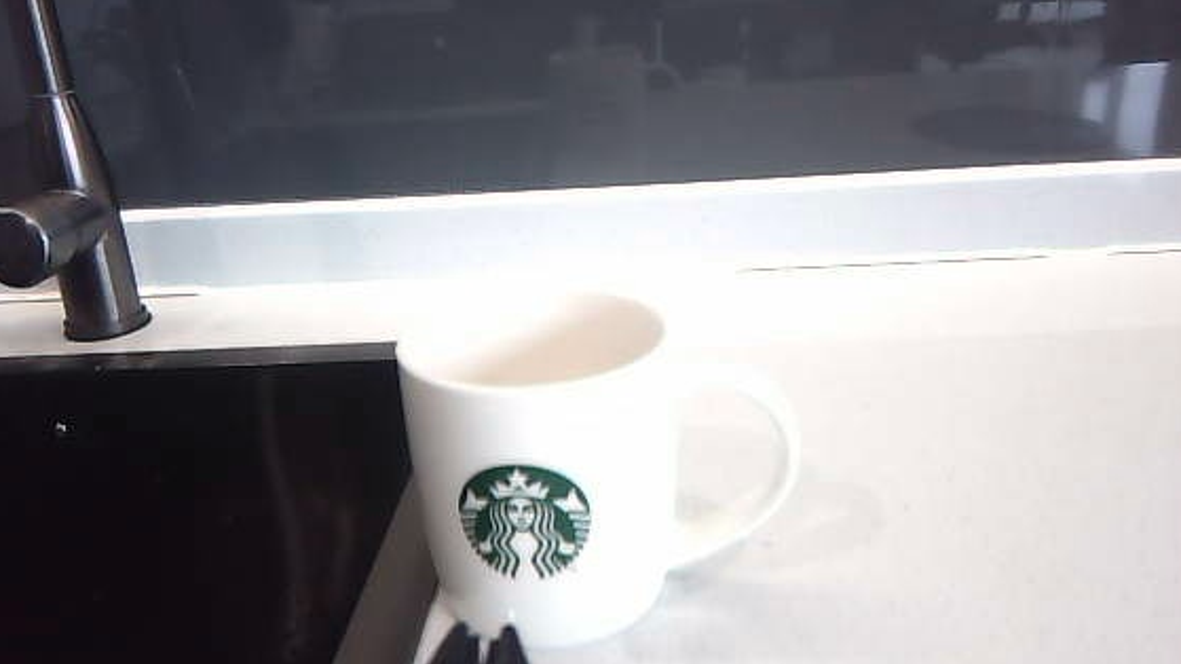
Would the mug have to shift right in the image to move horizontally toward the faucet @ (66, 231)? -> no
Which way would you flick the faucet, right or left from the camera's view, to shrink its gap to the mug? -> right
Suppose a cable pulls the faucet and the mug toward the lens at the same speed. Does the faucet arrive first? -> no
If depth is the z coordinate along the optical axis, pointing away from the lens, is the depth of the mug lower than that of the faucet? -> yes
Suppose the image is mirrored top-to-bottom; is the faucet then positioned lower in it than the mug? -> yes
